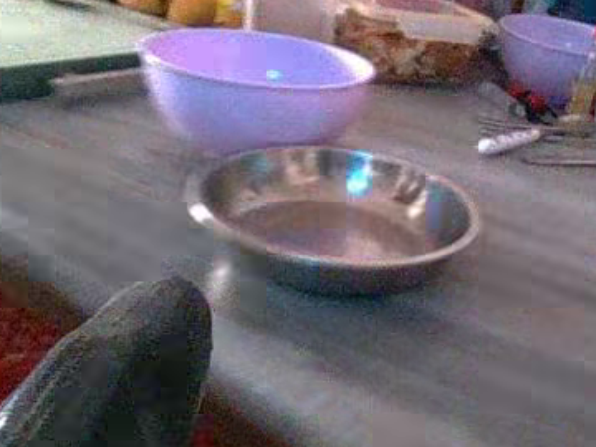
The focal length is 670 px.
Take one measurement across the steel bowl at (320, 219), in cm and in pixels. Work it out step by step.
Actual size ≈ 12.7 cm
Opposite edges: (188, 211), (478, 230)
Apparent size = √((478 − 188)² + (230 − 211)²) = 291 px
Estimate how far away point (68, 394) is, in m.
0.066
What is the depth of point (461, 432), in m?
0.226
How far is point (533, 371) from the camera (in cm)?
26.0
